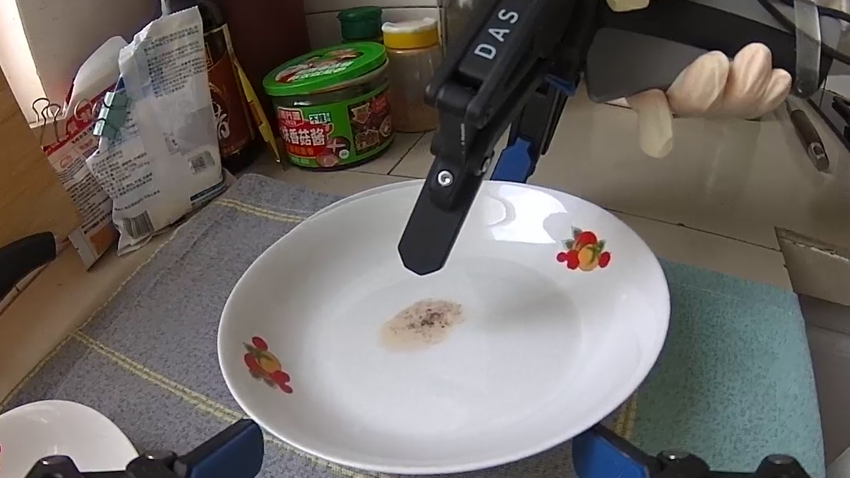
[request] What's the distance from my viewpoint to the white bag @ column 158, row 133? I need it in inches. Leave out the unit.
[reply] 12.0
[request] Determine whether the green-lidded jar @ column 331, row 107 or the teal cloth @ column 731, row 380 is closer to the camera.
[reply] teal cloth
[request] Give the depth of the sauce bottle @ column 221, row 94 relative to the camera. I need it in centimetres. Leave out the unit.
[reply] 34.7
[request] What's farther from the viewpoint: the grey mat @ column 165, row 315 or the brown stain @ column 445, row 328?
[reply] grey mat
